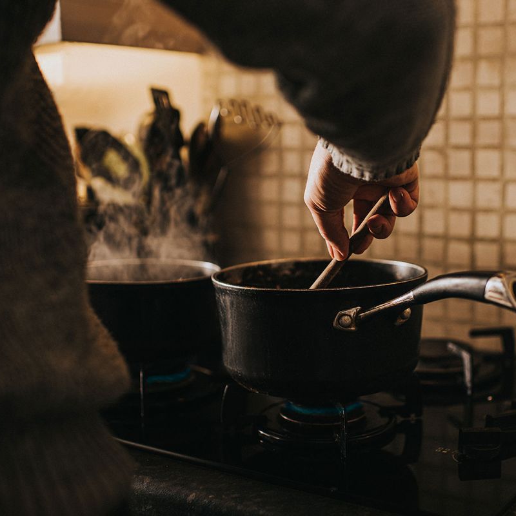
<question>Next: the wooden utensil at (352,244) or the ribbed sweater cuff at (367,167), which is closer to the camera?</question>
<answer>ribbed sweater cuff</answer>
<question>What's the camera's distance to the saucepan handle at (452,287)? I need it in inches. Digits only.</question>
<answer>34.6</answer>
<question>how far away is the saucepan handle at (452,287) from the ribbed sweater cuff at (367,167)
I need it in inches. Digits only.</question>
<answer>6.0</answer>
